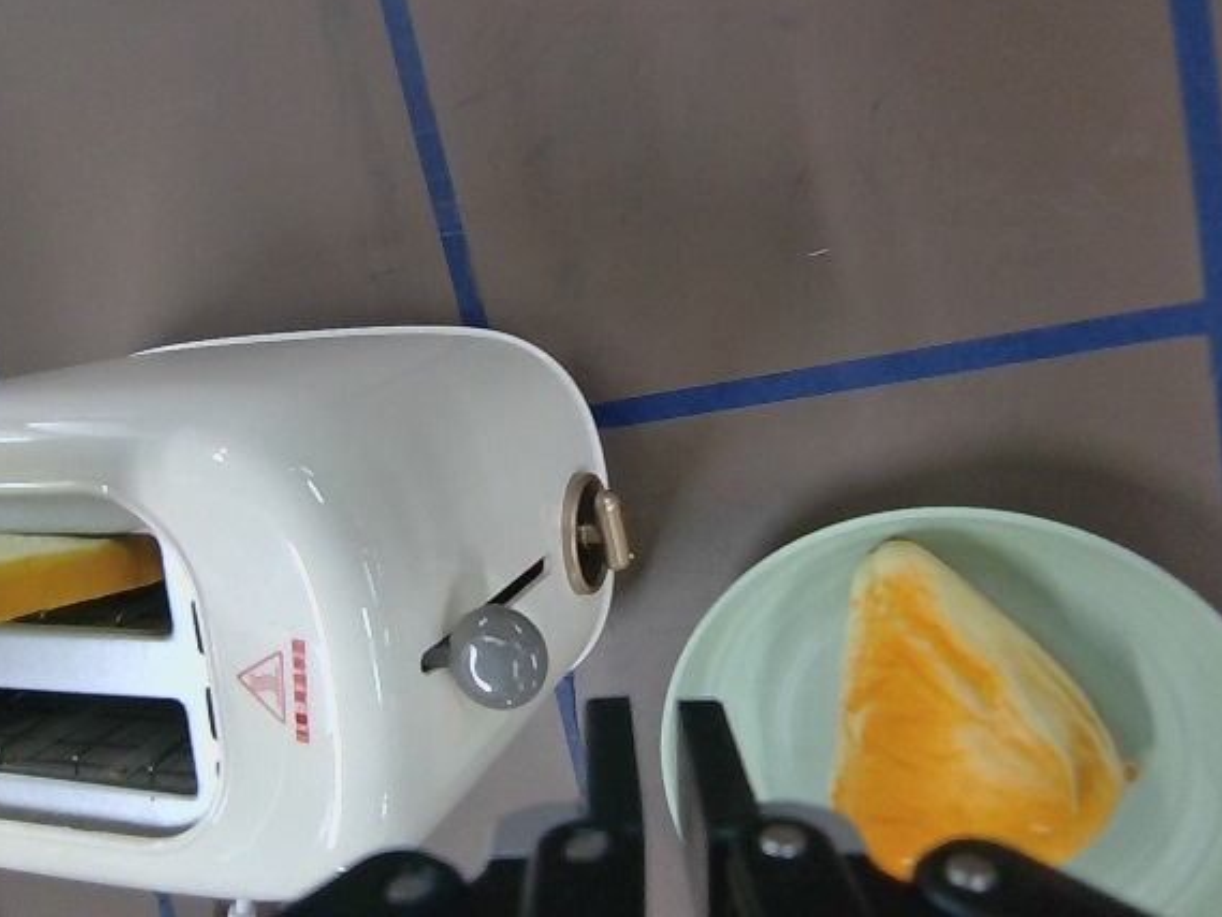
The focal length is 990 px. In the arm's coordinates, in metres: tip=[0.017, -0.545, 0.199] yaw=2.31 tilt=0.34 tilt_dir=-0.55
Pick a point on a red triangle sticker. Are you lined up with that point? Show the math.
Red triangle sticker: pixel (260, 679)
Spot straight below the gripper: (797, 465)
Offset right in the image ≈ -0.101 m
Offset up in the image ≈ -0.015 m
Image right, in the arm's axes = (cos(yaw), sin(yaw)) = (cos(2.31), sin(2.31)) = (-0.674, 0.739)
Image up, in the arm's axes = (-sin(yaw), cos(yaw)) = (-0.739, -0.674)
Move = offset right × image right + offset up × image up = -0.101 × (-0.674, 0.739) + (-0.015) × (-0.739, -0.674) = (0.079, -0.065) m
New position = tip + move = (0.017, -0.545) + (0.079, -0.065) = (0.096, -0.610) m
Distance to move = √(0.079² + (-0.065)²) = 0.102 m
Lined up (within 0.02 m)? 0.102 ≥ 0.02, so no
